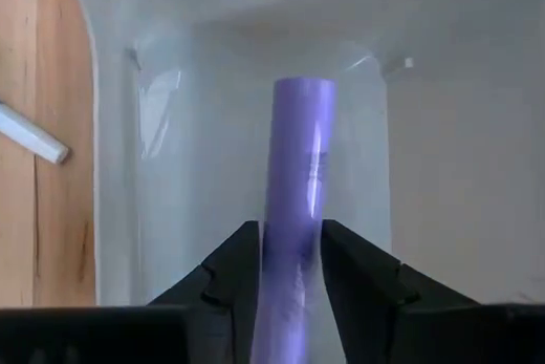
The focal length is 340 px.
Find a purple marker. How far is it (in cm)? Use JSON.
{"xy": [302, 94], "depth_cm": 9.2}
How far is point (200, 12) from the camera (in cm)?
13.8
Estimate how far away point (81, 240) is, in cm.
14.4
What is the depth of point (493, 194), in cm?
11.8
